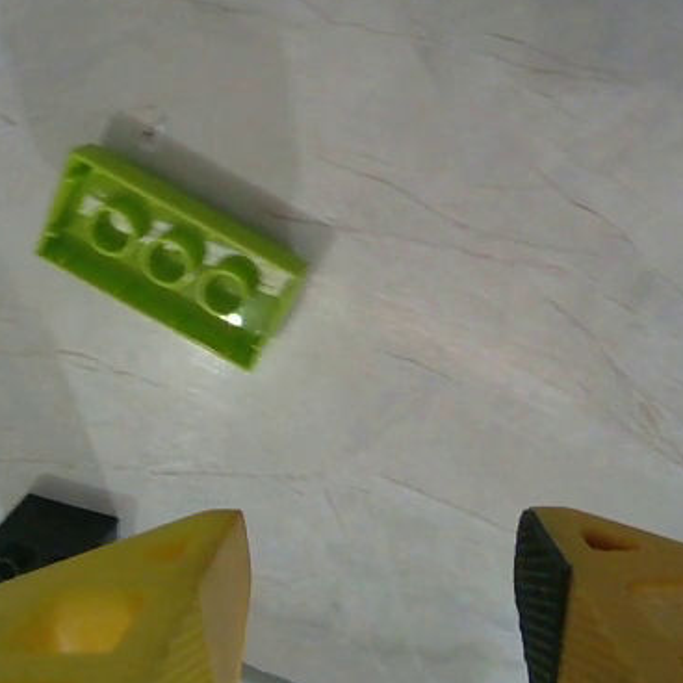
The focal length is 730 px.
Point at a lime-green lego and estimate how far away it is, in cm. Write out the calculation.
Pixel: (127, 232)
Edge pixels: (56, 193), (282, 318)
Apparent span = √((282 − 56)² + (318 − 193)²) = 258 px
Physical span ≈ 6.4 cm
Depth = focal length × physical span ÷ apparent span = 730 × 6.4 ÷ 258 = 18.1 cm
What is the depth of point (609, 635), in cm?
6.1
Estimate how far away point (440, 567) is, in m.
0.22
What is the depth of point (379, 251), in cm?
18.5
